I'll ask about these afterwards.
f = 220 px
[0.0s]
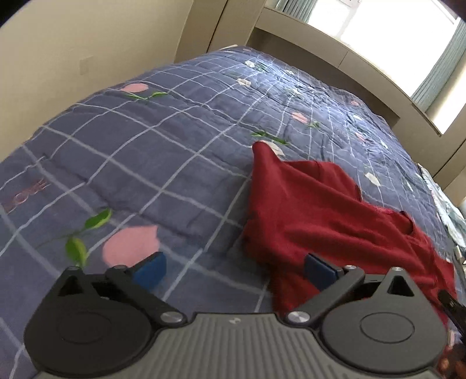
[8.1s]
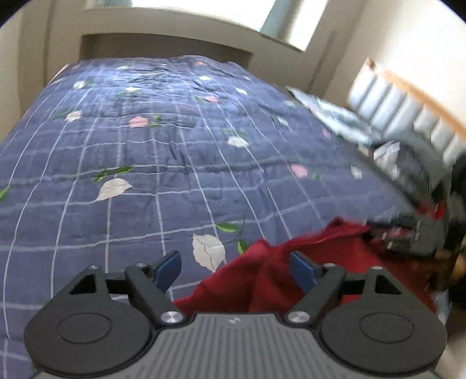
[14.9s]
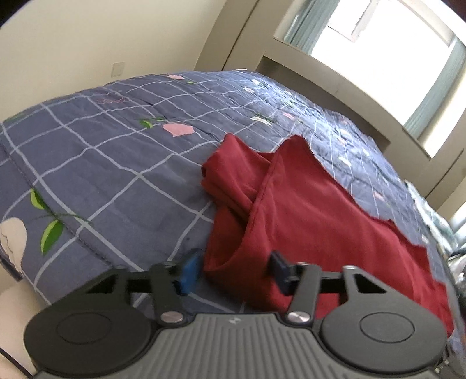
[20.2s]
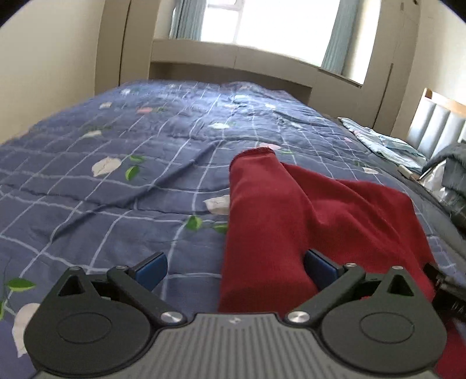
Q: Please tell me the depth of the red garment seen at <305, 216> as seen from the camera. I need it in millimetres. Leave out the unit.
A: 168
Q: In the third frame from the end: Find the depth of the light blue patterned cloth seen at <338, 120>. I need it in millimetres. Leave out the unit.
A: 1087
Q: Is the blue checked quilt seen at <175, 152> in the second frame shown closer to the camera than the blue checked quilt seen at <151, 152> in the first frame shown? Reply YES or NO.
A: NO.
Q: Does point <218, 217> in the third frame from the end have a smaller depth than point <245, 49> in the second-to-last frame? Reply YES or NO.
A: YES.
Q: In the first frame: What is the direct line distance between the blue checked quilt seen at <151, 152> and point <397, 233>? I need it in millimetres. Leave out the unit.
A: 346
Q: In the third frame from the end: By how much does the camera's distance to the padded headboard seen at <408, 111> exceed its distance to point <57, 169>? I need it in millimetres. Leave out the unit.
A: 844
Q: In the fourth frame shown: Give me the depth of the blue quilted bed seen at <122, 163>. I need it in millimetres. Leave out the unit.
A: 266
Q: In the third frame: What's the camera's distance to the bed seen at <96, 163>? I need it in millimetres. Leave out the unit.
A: 172
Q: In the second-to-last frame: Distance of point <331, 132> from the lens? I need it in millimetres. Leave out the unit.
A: 793
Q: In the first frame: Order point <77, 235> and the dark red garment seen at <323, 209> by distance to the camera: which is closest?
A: point <77, 235>
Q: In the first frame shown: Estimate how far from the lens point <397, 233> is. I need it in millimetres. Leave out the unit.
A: 250
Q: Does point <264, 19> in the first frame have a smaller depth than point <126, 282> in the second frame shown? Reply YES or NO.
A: NO.
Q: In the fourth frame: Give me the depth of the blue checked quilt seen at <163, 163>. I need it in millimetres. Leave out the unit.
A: 287
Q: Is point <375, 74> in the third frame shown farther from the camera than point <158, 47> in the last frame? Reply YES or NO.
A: YES.
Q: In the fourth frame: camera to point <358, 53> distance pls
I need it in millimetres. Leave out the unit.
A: 1487
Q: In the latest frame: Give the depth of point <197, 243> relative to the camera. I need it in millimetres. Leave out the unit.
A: 184
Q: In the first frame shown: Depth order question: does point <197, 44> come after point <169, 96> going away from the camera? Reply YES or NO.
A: YES.
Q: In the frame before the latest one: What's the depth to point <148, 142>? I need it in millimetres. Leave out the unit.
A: 228
